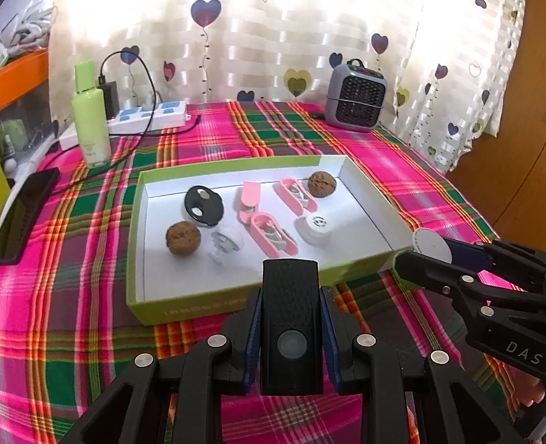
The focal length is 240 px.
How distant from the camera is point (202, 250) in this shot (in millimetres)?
207

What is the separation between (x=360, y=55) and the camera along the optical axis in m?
0.518

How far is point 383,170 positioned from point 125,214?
360mm

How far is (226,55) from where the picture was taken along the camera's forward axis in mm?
434

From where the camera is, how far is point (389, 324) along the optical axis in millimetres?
175

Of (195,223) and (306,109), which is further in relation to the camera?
(306,109)

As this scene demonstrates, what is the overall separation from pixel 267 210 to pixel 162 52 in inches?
17.64

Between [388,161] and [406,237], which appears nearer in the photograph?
[406,237]

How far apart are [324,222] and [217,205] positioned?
0.338 ft

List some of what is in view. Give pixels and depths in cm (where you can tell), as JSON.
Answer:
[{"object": "grey heater", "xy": [354, 98], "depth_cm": 40.0}, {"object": "green-walled white tray", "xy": [227, 303], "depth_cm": 15.8}, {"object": "power strip", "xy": [147, 120], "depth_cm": 34.8}, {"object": "green bottle", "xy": [90, 114]}, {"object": "black disc", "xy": [203, 206], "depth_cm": 22.0}, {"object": "white cap", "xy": [317, 228], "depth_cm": 21.4}]

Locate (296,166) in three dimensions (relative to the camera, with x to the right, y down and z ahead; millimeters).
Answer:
(27, -64, 276)

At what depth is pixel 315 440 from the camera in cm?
10.8

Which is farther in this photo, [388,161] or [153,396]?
[388,161]

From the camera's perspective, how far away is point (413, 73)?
1.777 feet

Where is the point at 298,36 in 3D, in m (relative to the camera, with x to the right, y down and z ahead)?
(0.049, -0.433, 0.450)

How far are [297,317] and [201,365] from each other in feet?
0.166

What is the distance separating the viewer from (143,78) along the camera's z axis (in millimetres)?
431

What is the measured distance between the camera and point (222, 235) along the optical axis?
0.199 m
